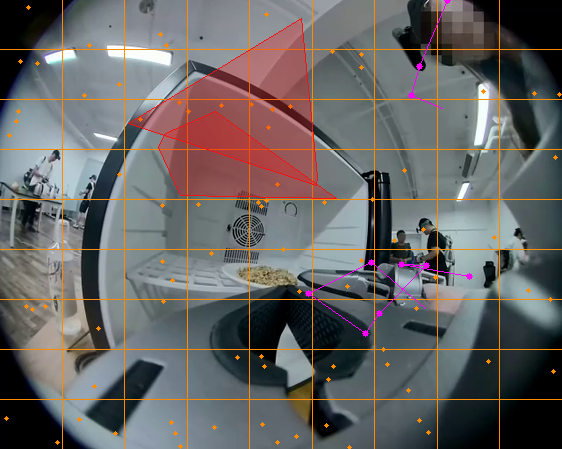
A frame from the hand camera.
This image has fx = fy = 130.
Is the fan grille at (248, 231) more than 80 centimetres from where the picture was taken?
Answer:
No.
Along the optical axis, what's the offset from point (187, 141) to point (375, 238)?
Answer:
Roughly 8.2 centimetres.
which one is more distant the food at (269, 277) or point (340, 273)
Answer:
The food at (269, 277).
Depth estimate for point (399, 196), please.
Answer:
Roughly 408.3 centimetres.
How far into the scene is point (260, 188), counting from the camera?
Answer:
Roughly 34.4 centimetres.
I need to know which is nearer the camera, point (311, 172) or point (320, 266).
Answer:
Point (311, 172).
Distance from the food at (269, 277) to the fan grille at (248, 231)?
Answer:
Roughly 17.2 centimetres.
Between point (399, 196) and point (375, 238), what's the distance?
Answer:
Roughly 585.8 centimetres.
